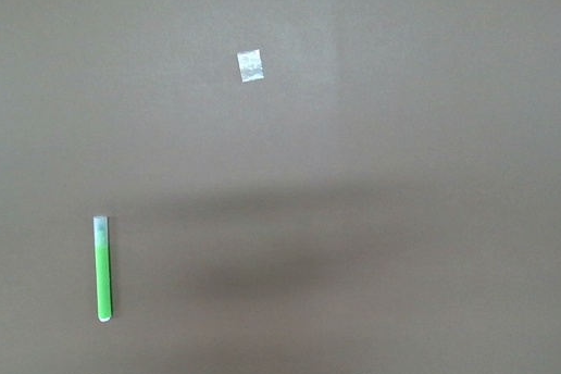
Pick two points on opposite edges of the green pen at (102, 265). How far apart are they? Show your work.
Real size ≈ 13.4 cm
Endpoints: (100, 215), (105, 321)
Apparent size = √((105 - 100)² + (321 - 215)²) = 106 px
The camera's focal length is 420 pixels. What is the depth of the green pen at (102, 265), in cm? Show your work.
Depth = focal length × real size / apparent size = 420 × 13.4 / 106 = 53.1 cm
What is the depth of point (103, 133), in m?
0.474
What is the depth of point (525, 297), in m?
0.507
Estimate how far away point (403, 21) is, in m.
0.436
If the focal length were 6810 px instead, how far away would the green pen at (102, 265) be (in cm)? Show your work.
Depth = focal length × real size / apparent size = 6810 × 13.4 / 106 = 860.9 cm
